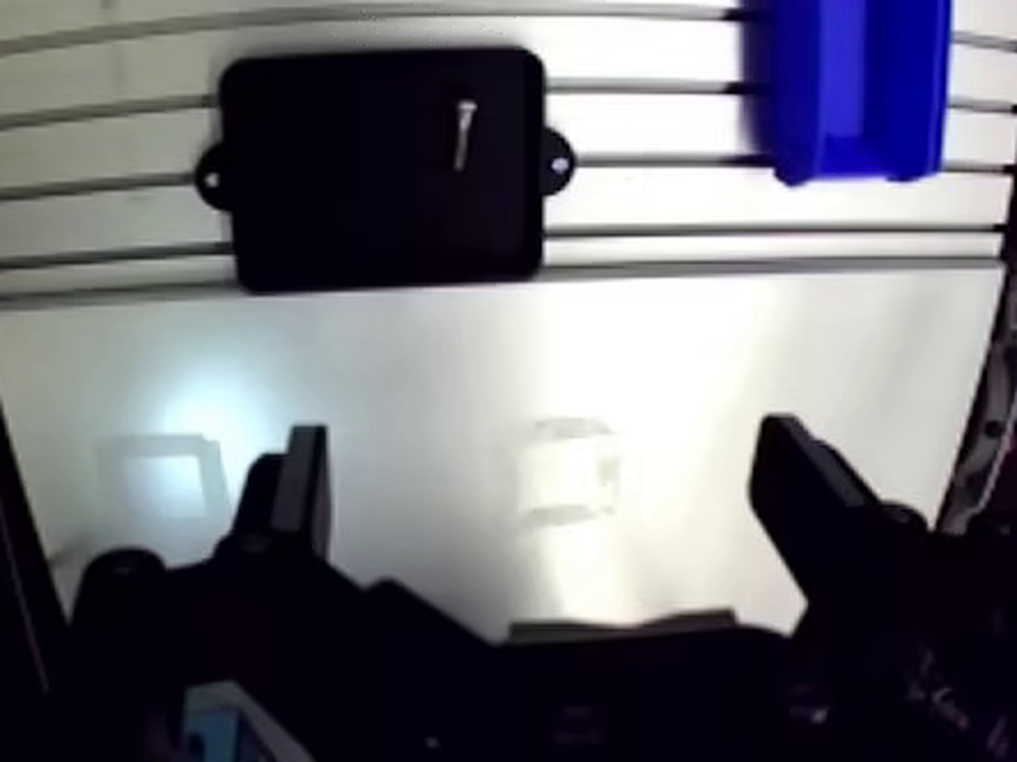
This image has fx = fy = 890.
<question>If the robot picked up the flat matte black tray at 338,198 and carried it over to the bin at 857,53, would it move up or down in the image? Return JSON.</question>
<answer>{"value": "up"}</answer>
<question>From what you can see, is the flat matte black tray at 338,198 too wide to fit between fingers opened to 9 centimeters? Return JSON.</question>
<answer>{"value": true}</answer>
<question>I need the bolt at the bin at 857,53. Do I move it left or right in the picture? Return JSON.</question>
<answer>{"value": "right"}</answer>
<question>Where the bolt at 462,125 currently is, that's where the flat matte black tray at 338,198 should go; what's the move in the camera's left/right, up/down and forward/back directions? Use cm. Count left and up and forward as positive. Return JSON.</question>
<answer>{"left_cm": -7.7, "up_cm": 4.3, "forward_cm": -2.0}</answer>
